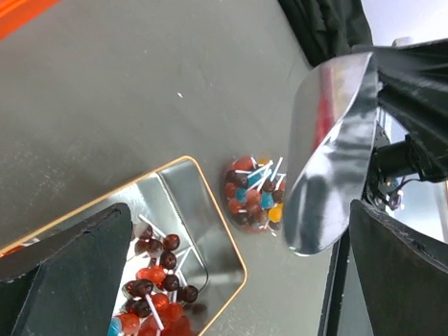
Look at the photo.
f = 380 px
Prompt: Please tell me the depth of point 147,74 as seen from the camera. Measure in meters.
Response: 0.351

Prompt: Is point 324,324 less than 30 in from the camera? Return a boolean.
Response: True

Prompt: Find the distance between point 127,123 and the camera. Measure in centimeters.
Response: 32.2

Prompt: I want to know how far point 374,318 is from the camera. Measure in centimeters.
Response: 12.0

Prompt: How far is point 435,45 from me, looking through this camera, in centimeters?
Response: 20.5

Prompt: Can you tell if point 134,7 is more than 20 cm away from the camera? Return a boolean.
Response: True

